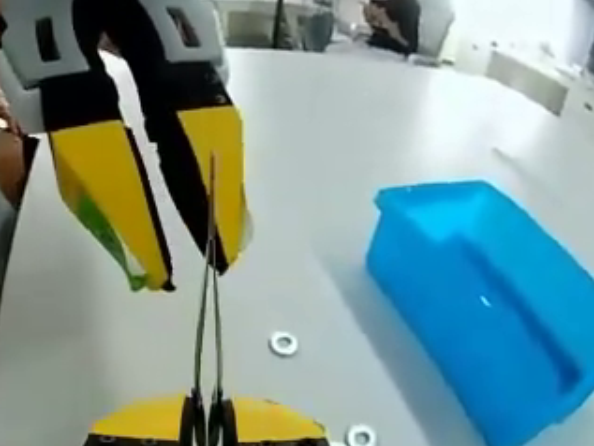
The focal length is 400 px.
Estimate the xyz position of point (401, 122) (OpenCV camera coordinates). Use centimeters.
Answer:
(15.0, -13.6, 52.8)

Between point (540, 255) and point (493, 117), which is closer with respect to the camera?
point (540, 255)

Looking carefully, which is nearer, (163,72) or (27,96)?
(27,96)

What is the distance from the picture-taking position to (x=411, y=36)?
213.8cm

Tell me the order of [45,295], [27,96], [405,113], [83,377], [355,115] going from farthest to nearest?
1. [405,113]
2. [355,115]
3. [45,295]
4. [83,377]
5. [27,96]

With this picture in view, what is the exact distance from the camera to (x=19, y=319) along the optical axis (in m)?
0.170

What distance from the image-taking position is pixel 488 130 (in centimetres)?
59.8

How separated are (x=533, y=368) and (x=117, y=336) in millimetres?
201

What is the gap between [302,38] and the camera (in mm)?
2308

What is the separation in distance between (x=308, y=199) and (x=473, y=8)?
4751mm

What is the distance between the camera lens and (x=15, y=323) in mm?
167

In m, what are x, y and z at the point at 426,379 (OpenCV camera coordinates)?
(0.073, 0.083, 0.197)

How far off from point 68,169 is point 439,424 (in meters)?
0.196

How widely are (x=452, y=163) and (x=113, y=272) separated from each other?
38.5 centimetres

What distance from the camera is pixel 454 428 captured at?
0.569 ft

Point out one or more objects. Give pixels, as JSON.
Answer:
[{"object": "tweezers", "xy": [208, 267]}]

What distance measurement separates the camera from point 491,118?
67.4 cm

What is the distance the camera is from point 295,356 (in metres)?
0.195
